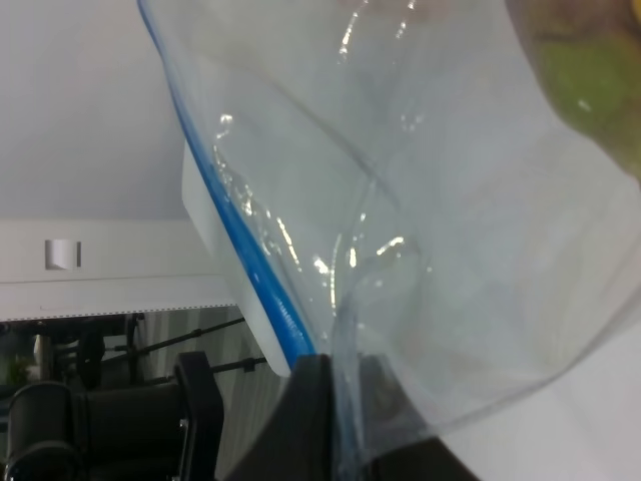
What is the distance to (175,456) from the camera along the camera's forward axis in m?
0.539

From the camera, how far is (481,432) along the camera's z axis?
0.278 metres

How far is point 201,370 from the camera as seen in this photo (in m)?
0.549

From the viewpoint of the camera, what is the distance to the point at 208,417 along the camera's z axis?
1.718 ft

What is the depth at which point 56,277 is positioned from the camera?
4.165ft

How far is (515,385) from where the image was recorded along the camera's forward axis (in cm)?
26.2

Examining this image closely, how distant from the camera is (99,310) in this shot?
131.4 centimetres

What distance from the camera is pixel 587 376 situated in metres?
0.234

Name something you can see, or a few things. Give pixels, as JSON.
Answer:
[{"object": "blue zip strip", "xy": [246, 262]}, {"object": "crinkled clear bag", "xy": [451, 231]}]
